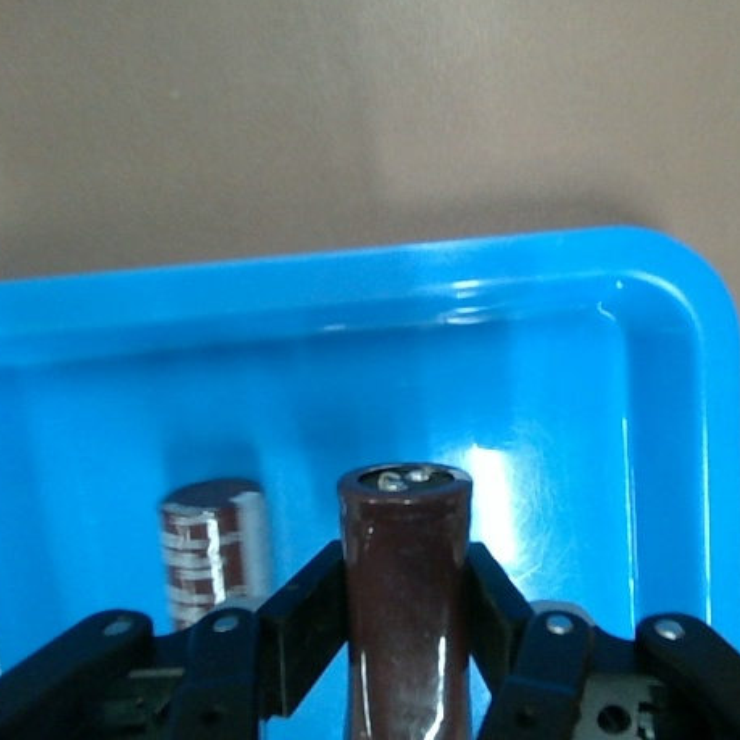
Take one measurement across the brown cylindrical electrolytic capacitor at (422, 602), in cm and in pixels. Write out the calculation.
Physical span ≈ 2.4 cm
Edge pixels: (349, 602), (463, 602)
Span in pixels = 463 - 349 = 114 px
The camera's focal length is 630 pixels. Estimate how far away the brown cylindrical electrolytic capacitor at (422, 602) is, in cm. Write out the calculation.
Depth = focal length × physical span / span in pixels = 630 × 2.4 / 114 = 13.3 cm
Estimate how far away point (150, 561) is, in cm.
20.0
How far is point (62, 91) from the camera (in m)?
0.180
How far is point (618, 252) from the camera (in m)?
0.169
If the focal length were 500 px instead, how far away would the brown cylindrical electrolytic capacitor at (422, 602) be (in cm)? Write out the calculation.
Depth = focal length × physical span / span in pixels = 500 × 2.4 / 114 = 10.5 cm
